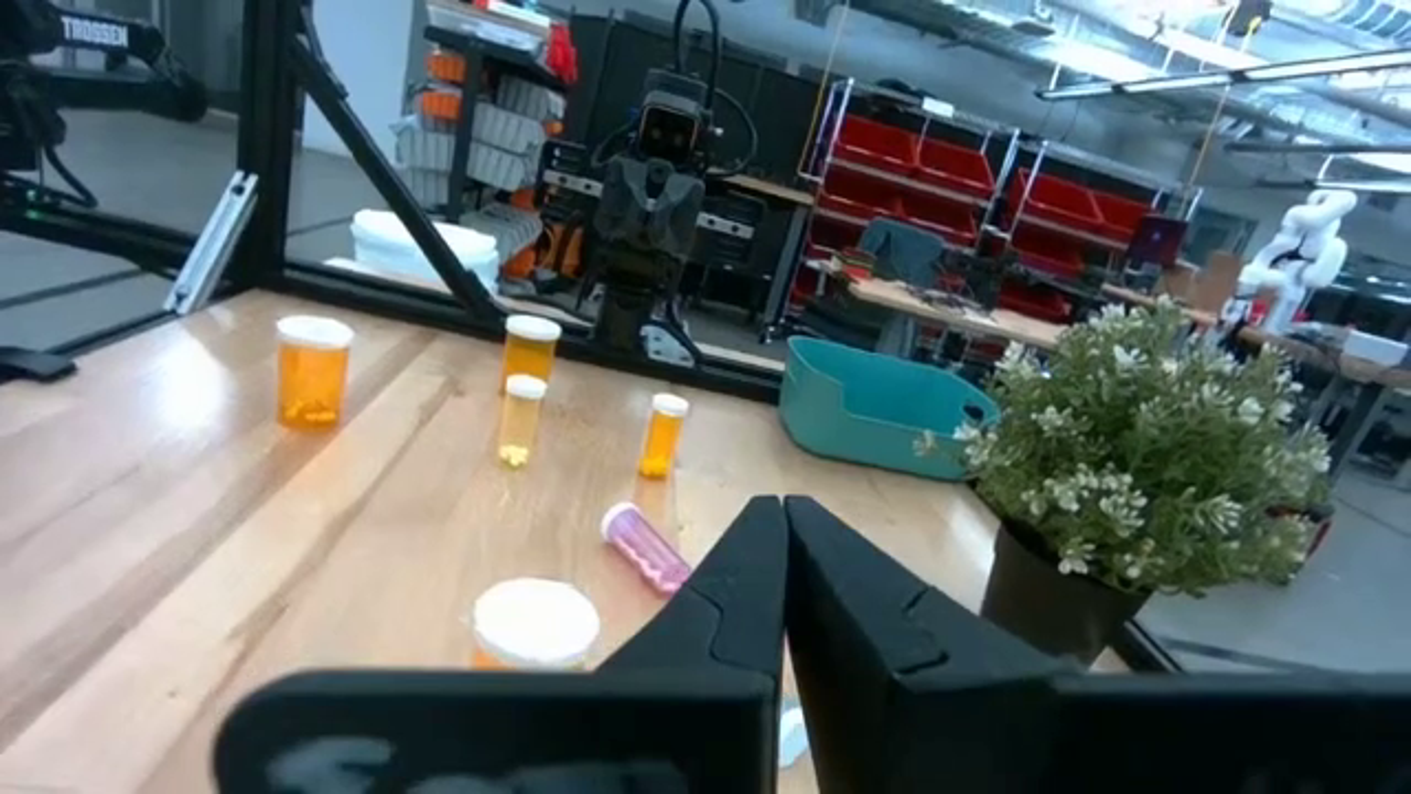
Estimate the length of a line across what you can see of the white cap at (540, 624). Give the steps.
True size ~ 4.5 cm
Endpoints: (472, 624), (598, 624)
Size in pixels = 598 - 472 = 126 px
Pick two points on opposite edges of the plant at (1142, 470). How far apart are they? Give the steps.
True size ~ 13.1 cm
Endpoints: (1093, 576), (1202, 342)
Size in pixels = sqrt((1202 - 1093)**2 + (576 - 342)**2) = 258 px
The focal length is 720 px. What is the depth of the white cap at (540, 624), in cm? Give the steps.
Depth = focal length * true size / size in pixels = 720 * 4.5 / 126 = 25.7 cm
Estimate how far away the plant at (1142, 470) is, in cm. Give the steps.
Depth = focal length * true size / size in pixels = 720 * 13.1 / 258 = 36.6 cm
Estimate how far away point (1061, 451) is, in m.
0.364
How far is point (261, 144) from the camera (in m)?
0.652
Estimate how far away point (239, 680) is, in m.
0.277
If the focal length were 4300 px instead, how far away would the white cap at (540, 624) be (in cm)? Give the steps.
Depth = focal length * true size / size in pixels = 4300 * 4.5 / 126 = 153.6 cm
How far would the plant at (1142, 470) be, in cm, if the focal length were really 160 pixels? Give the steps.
Depth = focal length * true size / size in pixels = 160 * 13.1 / 258 = 8.1 cm
